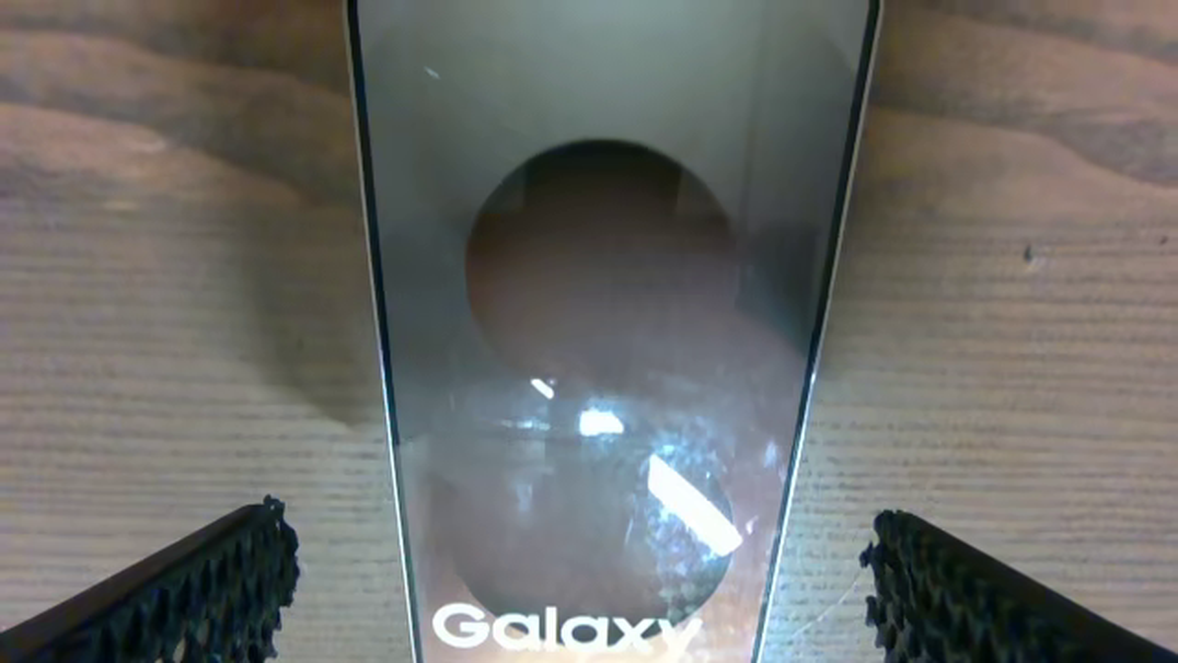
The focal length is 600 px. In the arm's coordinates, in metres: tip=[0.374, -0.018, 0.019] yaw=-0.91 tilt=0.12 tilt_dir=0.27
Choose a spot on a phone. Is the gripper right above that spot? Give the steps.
Phone: at (608, 332)
Spot straight below the gripper: (583, 474)
Error right in the image ≈ 0.004 m
Error up in the image ≈ 0.030 m
Image right, in the arm's axes = (cos(yaw), sin(yaw)) = (cos(-0.91), sin(-0.91)) = (0.614, -0.790)
Image up, in the arm's axes = (-sin(yaw), cos(yaw)) = (0.790, 0.614)
Move = error right * image right + error up * image up = 0.004 * (0.614, -0.790) + 0.030 * (0.790, 0.614) = (0.026, 0.015) m
Goal = tip + move = (0.374, -0.018) + (0.026, 0.015) = (0.400, -0.003) m
Distance to move = sqrt(0.026^2 + 0.015^2) = 0.030 m
Lined up (within 0.02 m)? 0.030 >= 0.02, so no
